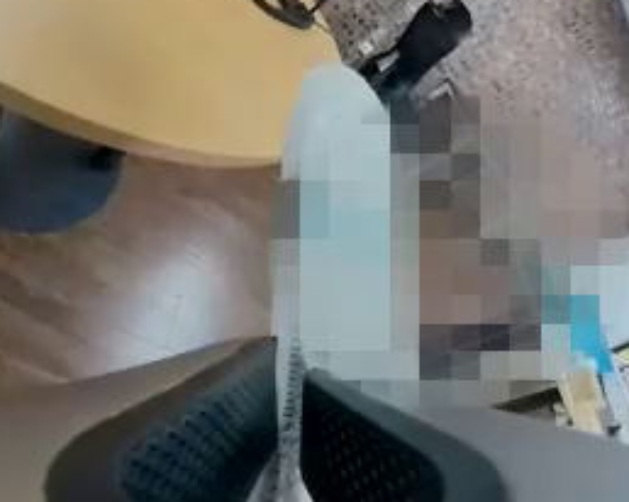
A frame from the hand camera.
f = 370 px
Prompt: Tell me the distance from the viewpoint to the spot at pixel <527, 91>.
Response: 299.8 centimetres, roughly.

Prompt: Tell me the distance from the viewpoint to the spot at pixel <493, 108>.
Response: 317.8 centimetres, roughly.

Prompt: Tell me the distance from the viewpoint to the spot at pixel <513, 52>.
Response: 268.6 centimetres, roughly.

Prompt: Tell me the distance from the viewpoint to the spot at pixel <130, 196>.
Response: 108.2 centimetres, roughly.

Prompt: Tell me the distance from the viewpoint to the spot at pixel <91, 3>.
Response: 28.5 centimetres, roughly.

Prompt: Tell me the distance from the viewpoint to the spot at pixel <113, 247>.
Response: 98.3 centimetres, roughly.

